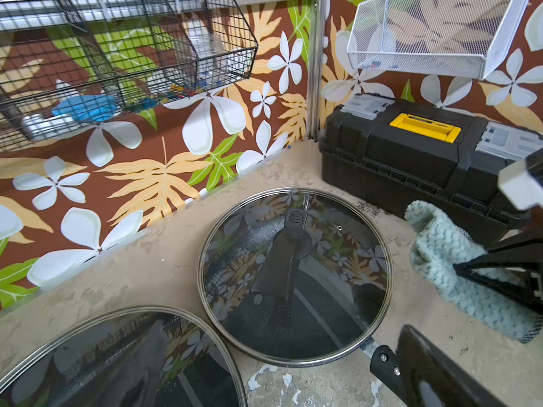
Sideways, where's the cloth @ (444, 246) compared to the fingertips? [metres] Roughly is fine.
Answer: right 0.17 m
Compute the lateral displacement of the pot lid @ (144, 363) from the center of the fingertips. [metres] Roughly is fine.
Answer: left 0.05 m
Forward gap along the gripper's axis between gripper tips and the cloth @ (444, 246)? [metres] Roughly is fine.
Answer: 0.14 m
